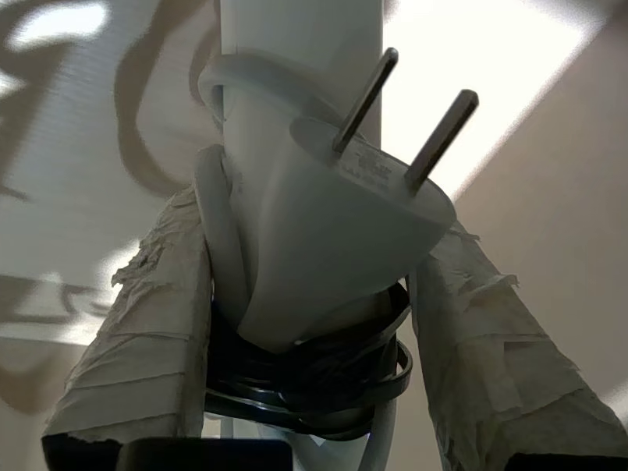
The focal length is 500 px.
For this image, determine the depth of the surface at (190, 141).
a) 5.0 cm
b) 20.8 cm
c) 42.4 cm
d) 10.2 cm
b
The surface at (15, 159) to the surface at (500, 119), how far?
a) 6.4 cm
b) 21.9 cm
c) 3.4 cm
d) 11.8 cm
b
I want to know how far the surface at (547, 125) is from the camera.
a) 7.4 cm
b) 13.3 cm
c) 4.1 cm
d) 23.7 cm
d
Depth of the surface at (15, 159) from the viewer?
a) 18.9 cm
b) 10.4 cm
a
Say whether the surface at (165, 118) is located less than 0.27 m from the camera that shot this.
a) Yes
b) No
a
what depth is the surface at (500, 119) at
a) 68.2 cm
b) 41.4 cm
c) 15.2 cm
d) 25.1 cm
d
